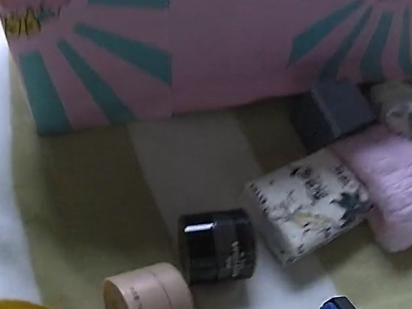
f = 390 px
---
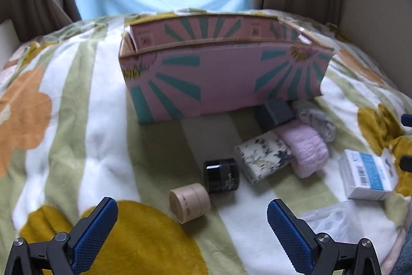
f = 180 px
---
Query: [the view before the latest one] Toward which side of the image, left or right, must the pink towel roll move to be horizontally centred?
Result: Left.
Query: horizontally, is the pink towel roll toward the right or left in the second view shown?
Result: Right.
